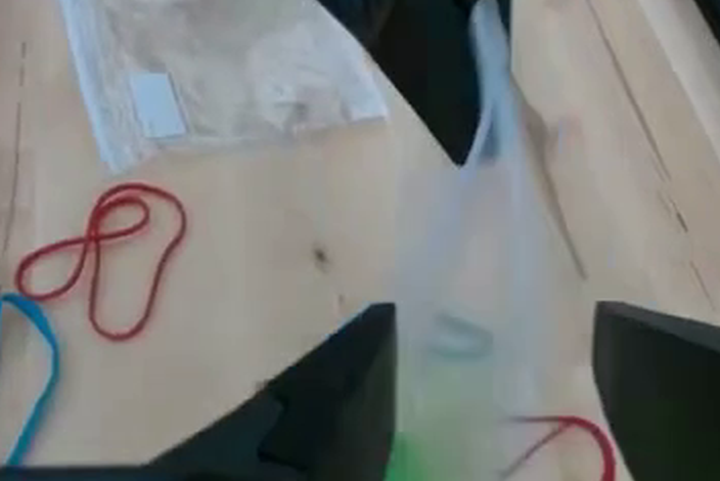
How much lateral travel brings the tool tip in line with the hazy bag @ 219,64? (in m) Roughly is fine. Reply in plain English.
That's 0.13 meters left.
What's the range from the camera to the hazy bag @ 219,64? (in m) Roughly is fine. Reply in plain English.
Somewhere near 0.37 meters.
